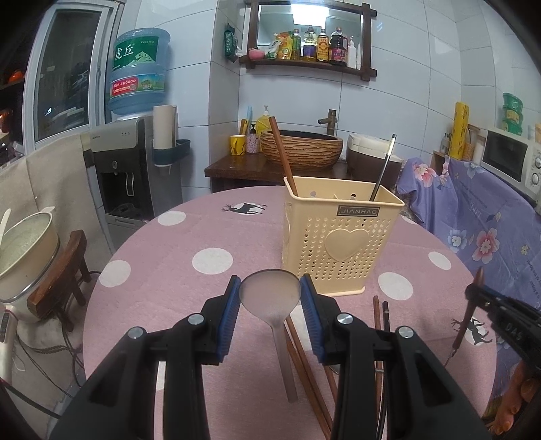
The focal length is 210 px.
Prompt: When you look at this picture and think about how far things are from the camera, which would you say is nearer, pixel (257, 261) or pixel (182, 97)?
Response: Pixel (257, 261)

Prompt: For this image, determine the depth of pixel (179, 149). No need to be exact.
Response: ~72 centimeters

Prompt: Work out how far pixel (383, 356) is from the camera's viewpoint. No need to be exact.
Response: ~6 centimeters

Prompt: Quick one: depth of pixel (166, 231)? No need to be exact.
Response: ~41 centimeters

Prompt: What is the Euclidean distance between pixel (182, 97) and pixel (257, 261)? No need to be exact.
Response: ~83 centimeters

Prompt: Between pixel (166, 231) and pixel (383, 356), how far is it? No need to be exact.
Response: ~44 centimeters

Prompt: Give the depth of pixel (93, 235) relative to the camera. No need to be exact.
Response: ~71 centimeters

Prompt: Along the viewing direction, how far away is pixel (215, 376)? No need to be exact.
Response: ~18 centimeters

